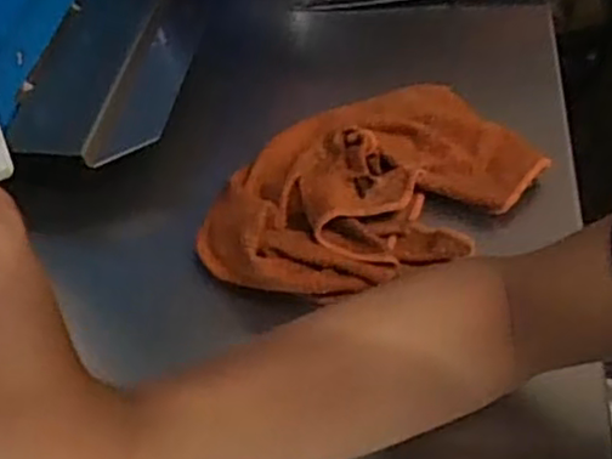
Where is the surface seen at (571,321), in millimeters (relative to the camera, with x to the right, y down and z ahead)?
(108, 37, 334)

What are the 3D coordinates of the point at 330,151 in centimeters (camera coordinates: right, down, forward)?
(1.5, -4.8, 49.9)

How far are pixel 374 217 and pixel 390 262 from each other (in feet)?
0.10

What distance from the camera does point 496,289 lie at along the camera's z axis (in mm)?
338

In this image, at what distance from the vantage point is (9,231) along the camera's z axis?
17.7 cm

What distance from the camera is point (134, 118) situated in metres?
0.64

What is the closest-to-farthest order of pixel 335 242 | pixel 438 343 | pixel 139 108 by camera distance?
pixel 438 343 < pixel 335 242 < pixel 139 108

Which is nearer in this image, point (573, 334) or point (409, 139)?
point (573, 334)

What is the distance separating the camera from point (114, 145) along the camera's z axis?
0.64 meters

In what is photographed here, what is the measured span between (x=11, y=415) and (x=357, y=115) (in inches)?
15.05

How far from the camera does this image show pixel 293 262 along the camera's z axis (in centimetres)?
43.9

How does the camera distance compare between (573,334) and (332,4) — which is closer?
(573,334)

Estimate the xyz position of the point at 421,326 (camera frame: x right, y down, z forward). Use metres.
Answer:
(0.045, 0.037, 0.315)

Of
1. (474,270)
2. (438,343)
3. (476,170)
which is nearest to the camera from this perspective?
(438,343)

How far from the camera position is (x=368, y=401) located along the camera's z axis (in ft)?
0.95

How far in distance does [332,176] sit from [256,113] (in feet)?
1.12

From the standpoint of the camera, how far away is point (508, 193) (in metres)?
0.49

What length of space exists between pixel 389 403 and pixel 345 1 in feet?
1.40

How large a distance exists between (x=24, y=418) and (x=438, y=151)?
36.7 cm

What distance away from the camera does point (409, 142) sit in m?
0.50

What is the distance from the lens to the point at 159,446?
0.22 m

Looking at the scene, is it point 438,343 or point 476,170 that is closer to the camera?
point 438,343

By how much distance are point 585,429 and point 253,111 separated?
47.8 centimetres
